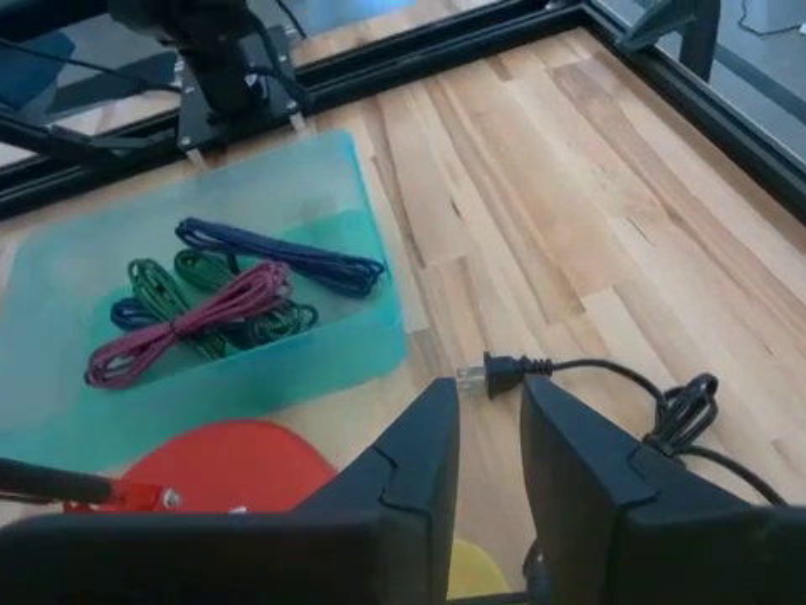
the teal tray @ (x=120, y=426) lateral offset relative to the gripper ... 18.9 centimetres to the left.
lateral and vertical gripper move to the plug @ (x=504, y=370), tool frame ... 2.6 centimetres to the right, 8.4 centimetres down.
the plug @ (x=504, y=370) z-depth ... 30.3 centimetres.
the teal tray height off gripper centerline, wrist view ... 11.3 centimetres down.
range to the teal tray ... 30.1 centimetres.
